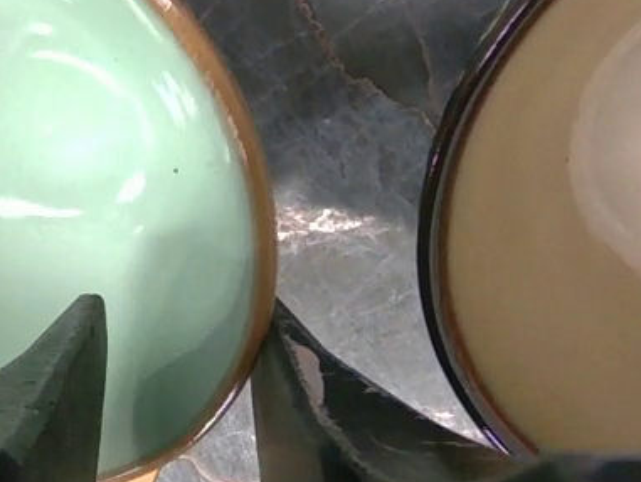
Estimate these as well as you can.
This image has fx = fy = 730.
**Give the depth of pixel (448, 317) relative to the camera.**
approx. 4.5 inches

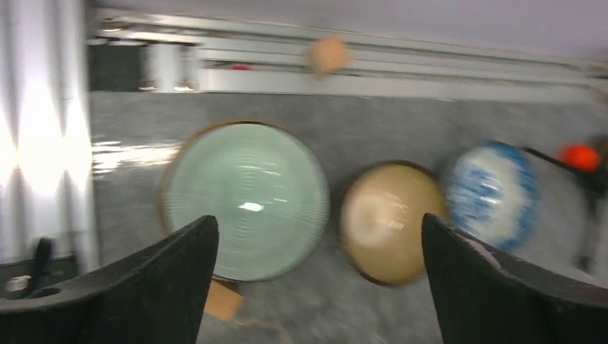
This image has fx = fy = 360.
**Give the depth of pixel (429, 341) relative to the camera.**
approx. 15.4 inches

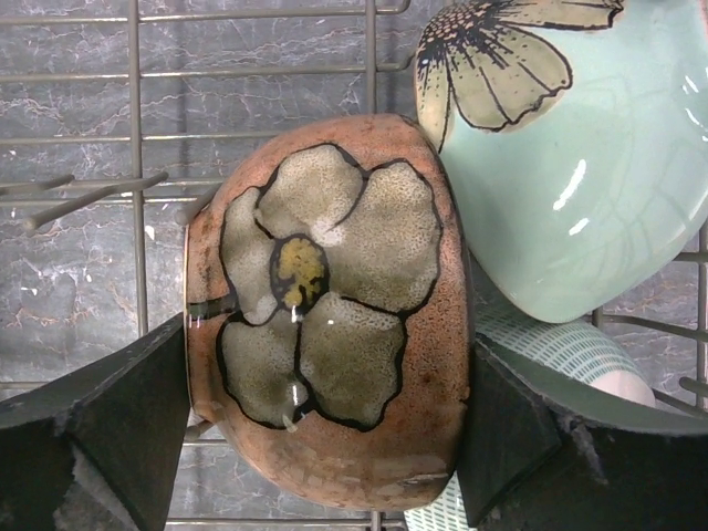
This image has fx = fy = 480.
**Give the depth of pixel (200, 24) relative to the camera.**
approx. 9.6 inches

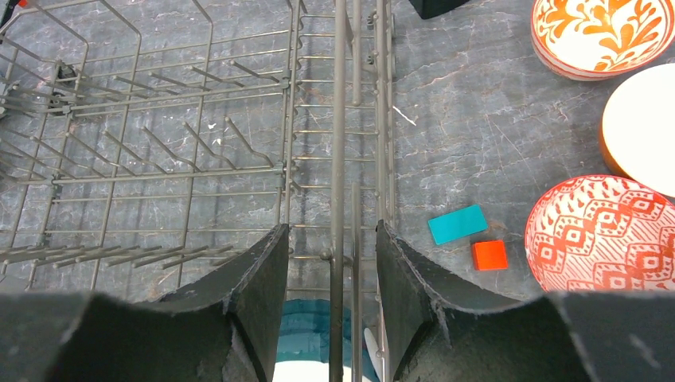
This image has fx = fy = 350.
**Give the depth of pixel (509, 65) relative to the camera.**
approx. 14.7 inches

